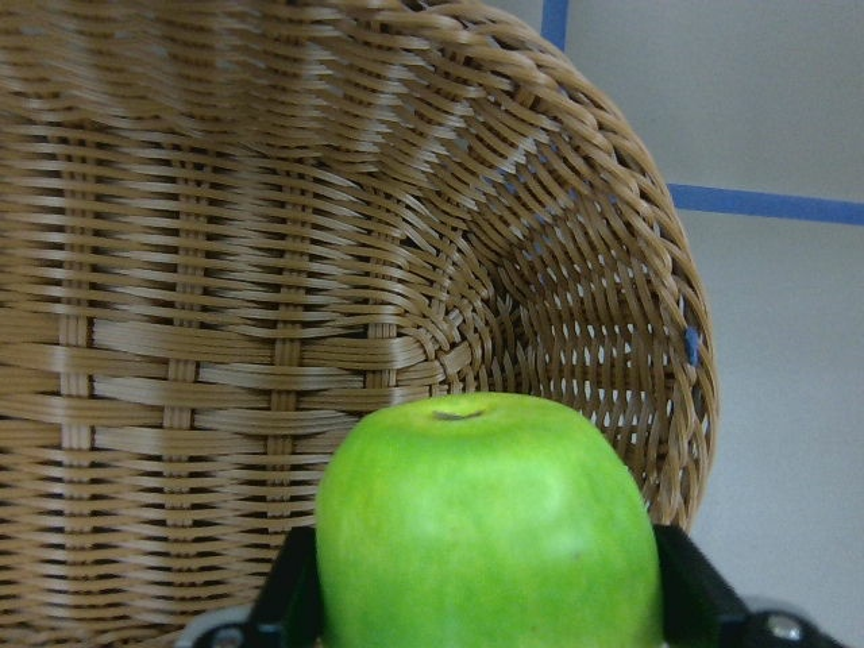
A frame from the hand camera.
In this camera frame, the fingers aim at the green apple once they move up.
